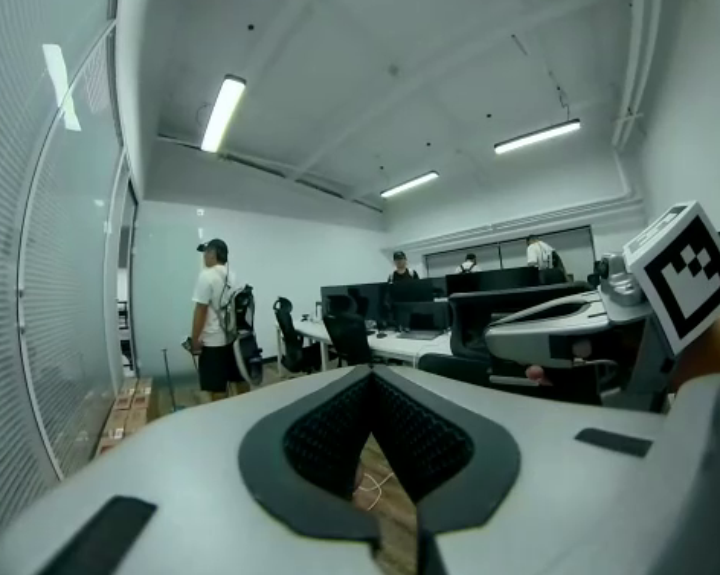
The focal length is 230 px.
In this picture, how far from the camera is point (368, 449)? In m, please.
1.58 m

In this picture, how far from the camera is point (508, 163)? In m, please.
3.48 m

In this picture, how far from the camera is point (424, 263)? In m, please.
5.40 m

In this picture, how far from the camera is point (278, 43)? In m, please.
1.49 m

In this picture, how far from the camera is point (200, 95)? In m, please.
2.00 m

